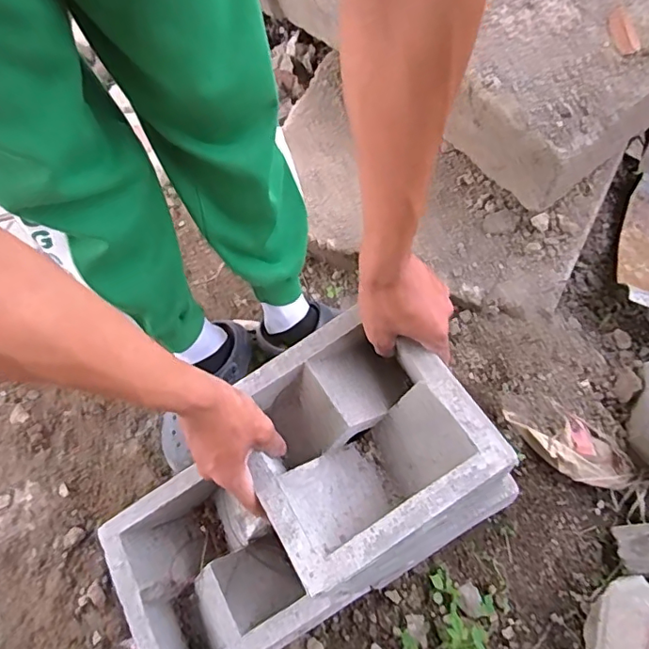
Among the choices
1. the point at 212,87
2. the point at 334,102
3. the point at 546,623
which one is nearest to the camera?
the point at 212,87

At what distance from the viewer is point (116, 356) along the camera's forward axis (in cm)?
34.5

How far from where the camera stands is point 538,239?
2.734 feet

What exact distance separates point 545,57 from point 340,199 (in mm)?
378

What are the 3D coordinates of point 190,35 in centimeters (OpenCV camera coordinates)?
(-12.8, -27.7, 51.2)

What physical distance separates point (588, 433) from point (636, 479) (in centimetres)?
8.7

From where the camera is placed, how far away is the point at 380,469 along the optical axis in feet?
1.676

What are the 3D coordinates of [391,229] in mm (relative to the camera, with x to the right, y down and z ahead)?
(50, -70, 393)

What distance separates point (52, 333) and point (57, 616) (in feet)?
2.481

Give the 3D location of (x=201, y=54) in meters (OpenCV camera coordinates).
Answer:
(-0.121, -0.267, 0.527)

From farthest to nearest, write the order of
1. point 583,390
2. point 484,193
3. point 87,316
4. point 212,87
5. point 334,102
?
point 334,102 > point 484,193 > point 583,390 > point 212,87 > point 87,316

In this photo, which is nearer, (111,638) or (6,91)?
(6,91)

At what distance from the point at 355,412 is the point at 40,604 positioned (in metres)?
0.704

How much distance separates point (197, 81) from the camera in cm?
54.6

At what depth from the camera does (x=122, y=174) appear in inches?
24.74

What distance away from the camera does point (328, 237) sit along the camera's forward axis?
92.9cm

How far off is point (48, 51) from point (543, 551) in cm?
83.7

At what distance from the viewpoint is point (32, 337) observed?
292 mm

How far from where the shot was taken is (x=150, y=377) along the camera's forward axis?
1.230 ft

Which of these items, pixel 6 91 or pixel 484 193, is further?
pixel 484 193

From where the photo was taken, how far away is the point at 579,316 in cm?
87.8

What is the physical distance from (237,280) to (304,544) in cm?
66.8

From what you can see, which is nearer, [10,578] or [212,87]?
[212,87]
